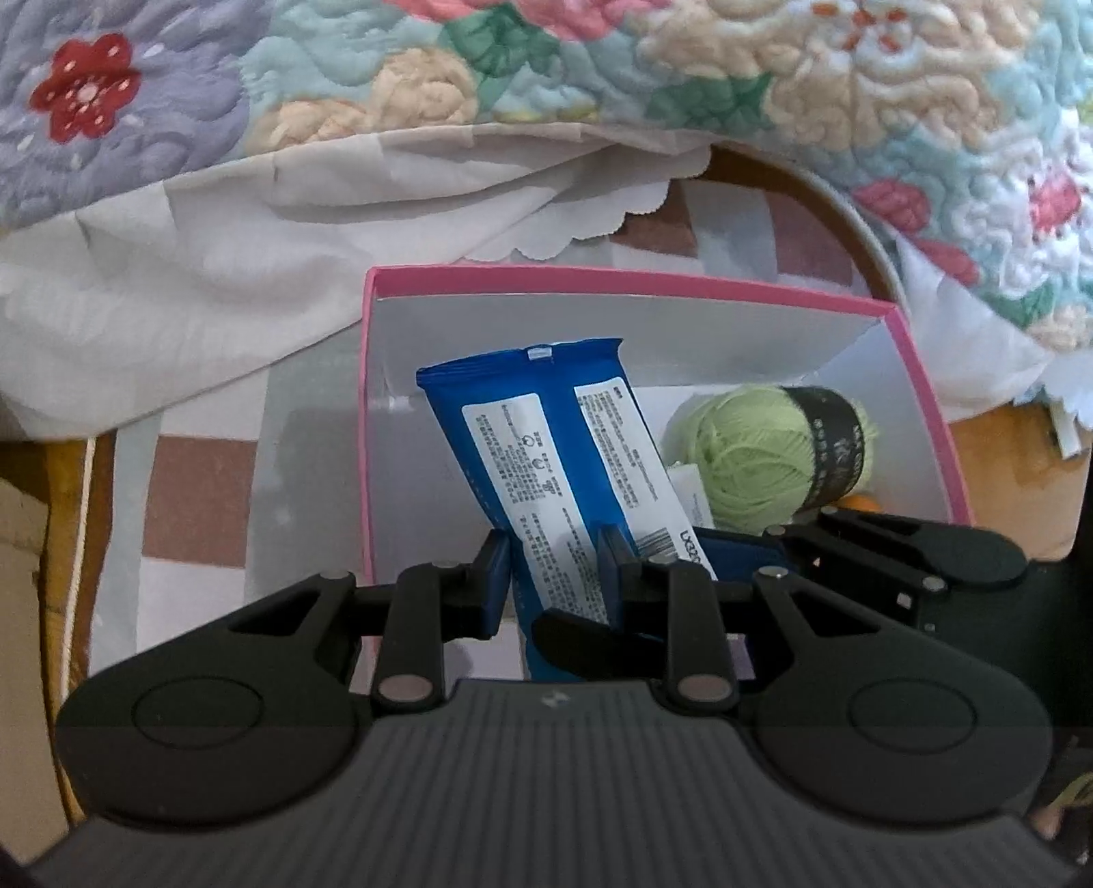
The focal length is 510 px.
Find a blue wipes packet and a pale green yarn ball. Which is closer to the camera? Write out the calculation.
Blue wipes packet: pixel (544, 427), depth: about 16.1 cm
Pale green yarn ball: pixel (749, 439), depth: about 23.3 cm
Depths: 16.1 < 23.3
Closer: blue wipes packet
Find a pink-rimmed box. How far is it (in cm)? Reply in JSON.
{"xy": [692, 334], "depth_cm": 24.9}
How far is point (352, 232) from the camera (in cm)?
24.0
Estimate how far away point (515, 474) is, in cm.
15.4
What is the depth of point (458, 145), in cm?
22.1
